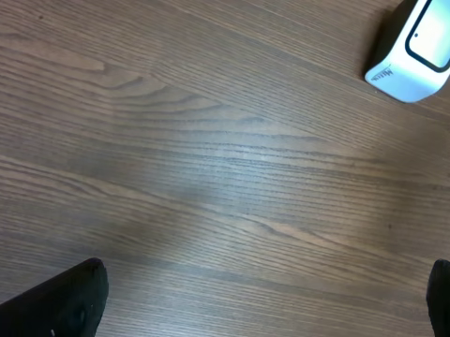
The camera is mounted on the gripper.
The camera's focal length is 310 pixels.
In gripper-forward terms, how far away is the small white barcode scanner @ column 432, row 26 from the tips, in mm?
roughly 332 mm
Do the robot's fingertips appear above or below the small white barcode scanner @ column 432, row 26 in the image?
below
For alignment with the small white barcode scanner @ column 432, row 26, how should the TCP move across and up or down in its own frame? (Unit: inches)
right: 8.0 in; up: 2.6 in
